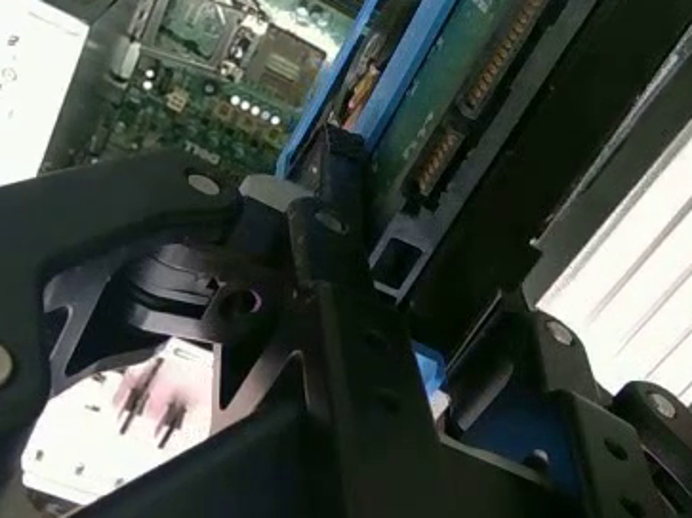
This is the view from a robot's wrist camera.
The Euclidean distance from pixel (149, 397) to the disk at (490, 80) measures 59.8 cm.
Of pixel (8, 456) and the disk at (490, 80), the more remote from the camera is the disk at (490, 80).
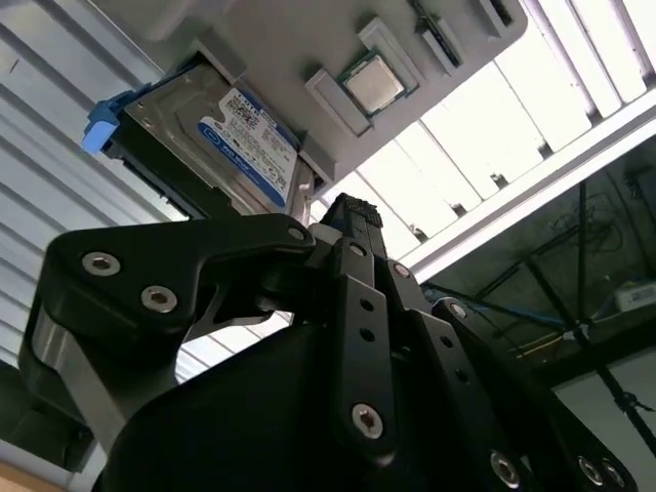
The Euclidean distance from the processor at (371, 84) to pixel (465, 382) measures 24.1 cm.
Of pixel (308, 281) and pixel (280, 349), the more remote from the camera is pixel (308, 281).
